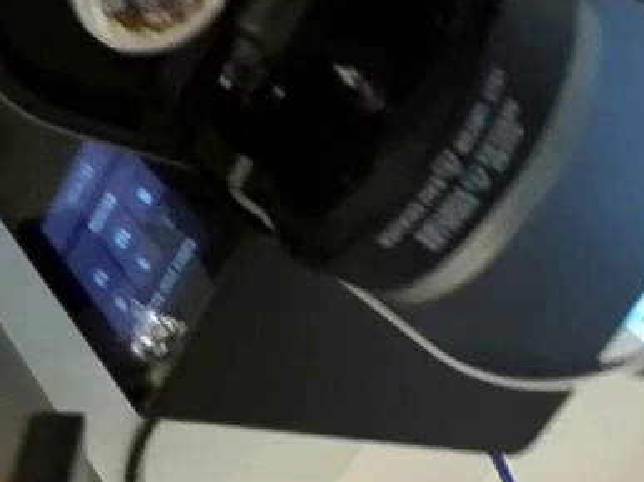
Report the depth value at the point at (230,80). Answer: Approx. 15.5 inches
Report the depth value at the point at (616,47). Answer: Approx. 13.0 inches
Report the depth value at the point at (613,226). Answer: Approx. 13.1 inches
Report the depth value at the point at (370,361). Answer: Approx. 17.9 inches
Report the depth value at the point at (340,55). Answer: Approx. 14.0 inches
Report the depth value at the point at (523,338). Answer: Approx. 13.8 inches
